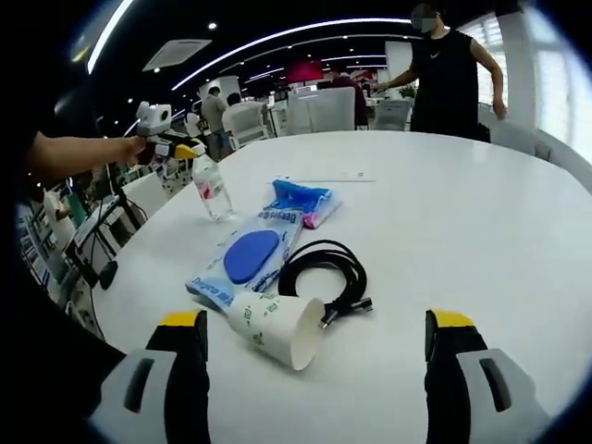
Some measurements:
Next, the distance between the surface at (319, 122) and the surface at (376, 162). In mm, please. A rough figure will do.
It comes to 732mm.
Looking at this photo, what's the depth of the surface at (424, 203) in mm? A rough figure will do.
It's about 353mm away.
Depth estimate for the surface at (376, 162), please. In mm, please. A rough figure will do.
Close to 543mm.
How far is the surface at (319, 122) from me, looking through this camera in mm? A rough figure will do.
Maybe 1096mm.
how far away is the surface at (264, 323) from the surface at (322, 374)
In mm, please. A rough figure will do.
approx 84mm
